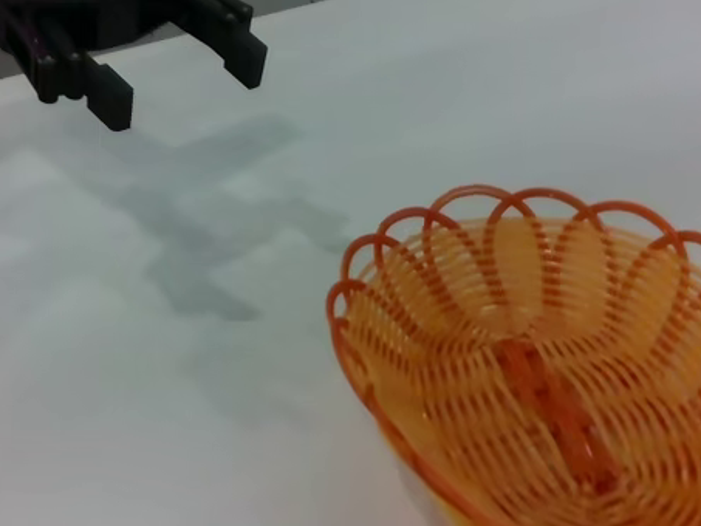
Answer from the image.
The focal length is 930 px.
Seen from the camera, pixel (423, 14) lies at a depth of 29.2 inches.
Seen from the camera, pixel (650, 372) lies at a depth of 13.4 inches.
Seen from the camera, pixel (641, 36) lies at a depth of 26.0 inches.
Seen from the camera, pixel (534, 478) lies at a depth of 12.3 inches.
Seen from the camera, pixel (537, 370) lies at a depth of 13.7 inches.
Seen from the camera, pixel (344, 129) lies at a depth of 23.0 inches.
